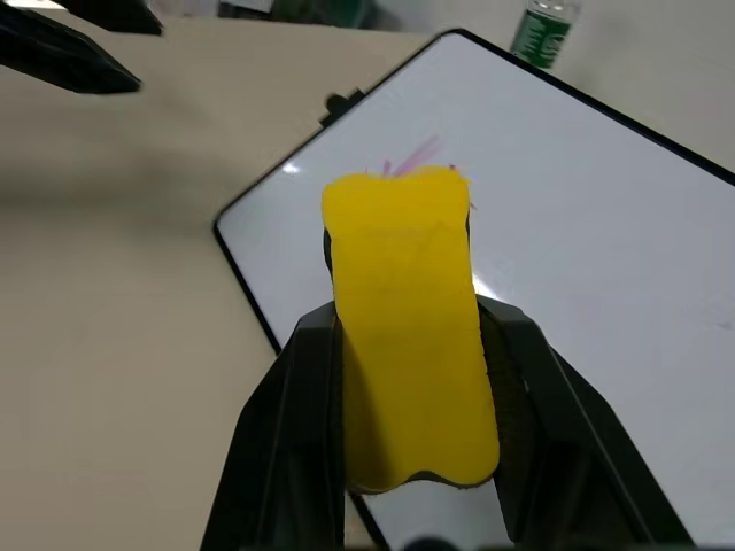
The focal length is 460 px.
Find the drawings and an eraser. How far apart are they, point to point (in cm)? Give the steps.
Drawings: pixel (416, 160), depth ≈ 24.7 cm
Eraser: pixel (411, 327), depth ≈ 8.4 cm
Difference in the image plane ≈ 7.5 cm
Depth difference = 24.7 - 8.4 = 16.3 cm
Straight-line distance = sqrt(difference in the image plane^2 + depth difference^2) = sqrt(7.5^2 + 16.3^2) = 17.9 cm
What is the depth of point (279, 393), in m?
0.069
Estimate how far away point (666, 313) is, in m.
0.174
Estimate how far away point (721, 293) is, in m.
0.172
